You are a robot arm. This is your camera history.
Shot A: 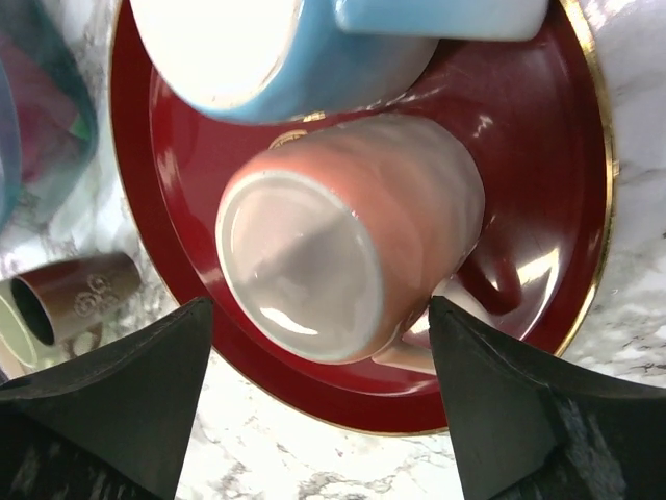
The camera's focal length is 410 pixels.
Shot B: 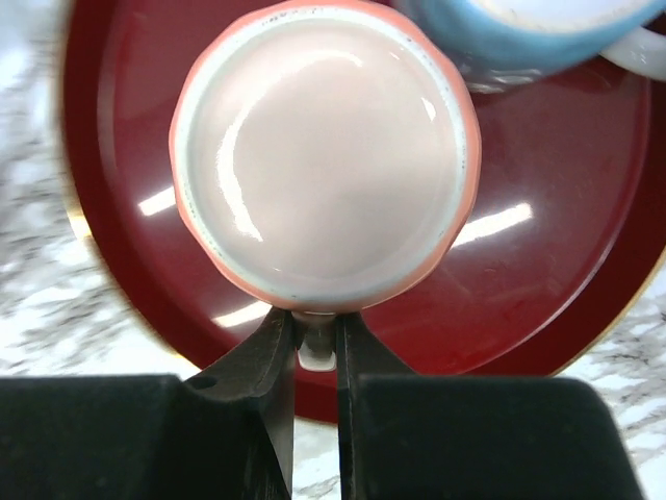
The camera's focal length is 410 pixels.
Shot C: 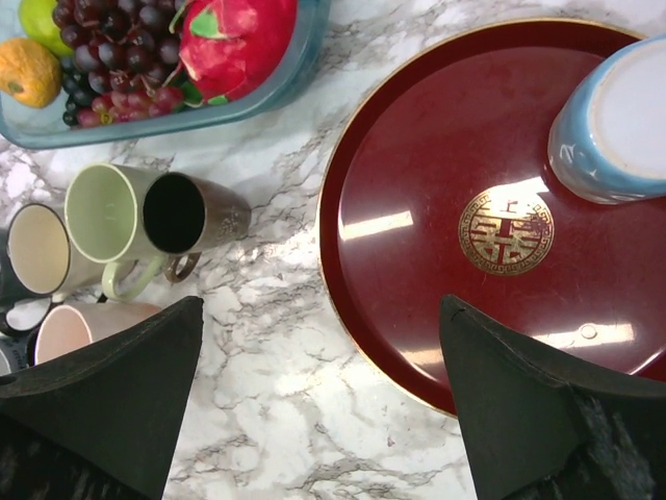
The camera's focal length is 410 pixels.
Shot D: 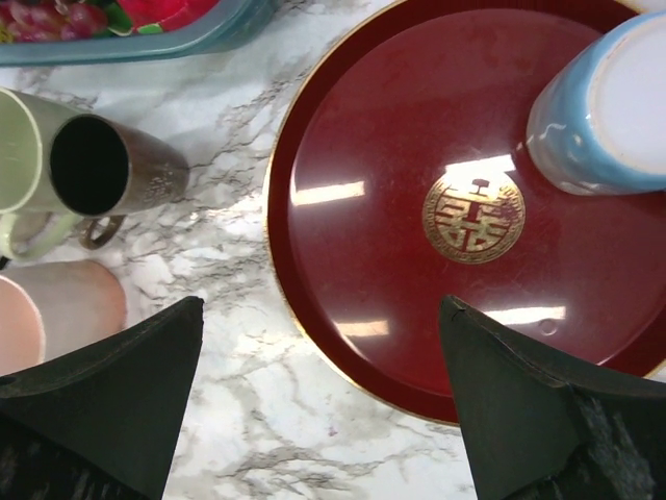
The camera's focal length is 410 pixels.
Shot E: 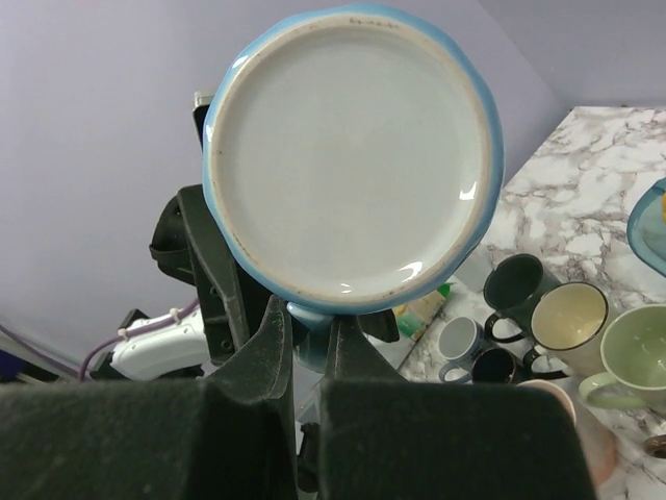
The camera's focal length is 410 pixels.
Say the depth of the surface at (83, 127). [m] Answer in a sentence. Relative to the camera, the surface at (83, 127) sits at a depth of 0.679 meters.
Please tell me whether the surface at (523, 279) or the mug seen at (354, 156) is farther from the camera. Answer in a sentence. Given the surface at (523, 279) and the mug seen at (354, 156), the farther one from the lens is the surface at (523, 279).
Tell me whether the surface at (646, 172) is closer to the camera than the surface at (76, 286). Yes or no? yes
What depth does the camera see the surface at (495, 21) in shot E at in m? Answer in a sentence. The surface at (495, 21) in shot E is at a depth of 0.765 meters.
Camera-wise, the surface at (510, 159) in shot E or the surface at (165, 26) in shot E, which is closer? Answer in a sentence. Of the surface at (510, 159) in shot E and the surface at (165, 26) in shot E, the one in front from the camera's view is the surface at (165, 26) in shot E.
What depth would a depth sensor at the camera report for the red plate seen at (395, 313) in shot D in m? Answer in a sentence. The red plate seen at (395, 313) in shot D is at a depth of 0.316 meters.
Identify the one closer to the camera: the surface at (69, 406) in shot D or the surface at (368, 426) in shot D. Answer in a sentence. Of the surface at (69, 406) in shot D and the surface at (368, 426) in shot D, the one in front from the camera's view is the surface at (69, 406) in shot D.
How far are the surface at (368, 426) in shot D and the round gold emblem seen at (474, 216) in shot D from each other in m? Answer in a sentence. The vector from the surface at (368, 426) in shot D to the round gold emblem seen at (474, 216) in shot D has a length of 0.190 meters.
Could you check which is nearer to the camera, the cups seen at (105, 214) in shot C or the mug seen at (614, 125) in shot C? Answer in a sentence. Checking the cups seen at (105, 214) in shot C against the mug seen at (614, 125) in shot C, the one with less depth is the mug.
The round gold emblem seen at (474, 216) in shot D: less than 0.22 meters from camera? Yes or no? no
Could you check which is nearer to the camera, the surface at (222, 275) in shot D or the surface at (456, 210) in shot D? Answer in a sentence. Weighing the surface at (222, 275) in shot D against the surface at (456, 210) in shot D for camera distance, the nearer is the surface at (456, 210) in shot D.
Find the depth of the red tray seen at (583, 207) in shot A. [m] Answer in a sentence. Along the camera's viewing axis, the red tray seen at (583, 207) in shot A is 0.163 meters out.
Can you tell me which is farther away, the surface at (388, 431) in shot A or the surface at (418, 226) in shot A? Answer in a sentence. Depth comparison of the surface at (388, 431) in shot A and the surface at (418, 226) in shot A: the farther is the surface at (388, 431) in shot A.
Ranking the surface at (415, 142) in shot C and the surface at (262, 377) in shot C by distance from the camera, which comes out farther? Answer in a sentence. When the surface at (415, 142) in shot C and the surface at (262, 377) in shot C are compared by camera distance, the farther is the surface at (262, 377) in shot C.
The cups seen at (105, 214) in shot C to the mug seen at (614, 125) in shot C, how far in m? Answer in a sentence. The straight-line distance between the cups seen at (105, 214) in shot C and the mug seen at (614, 125) in shot C is 0.418 meters.
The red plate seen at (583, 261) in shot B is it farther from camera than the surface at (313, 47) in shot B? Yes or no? yes
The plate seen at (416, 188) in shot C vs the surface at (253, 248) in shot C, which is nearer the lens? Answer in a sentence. Measured from the camera, the closer of the plate seen at (416, 188) in shot C and the surface at (253, 248) in shot C is the plate seen at (416, 188) in shot C.
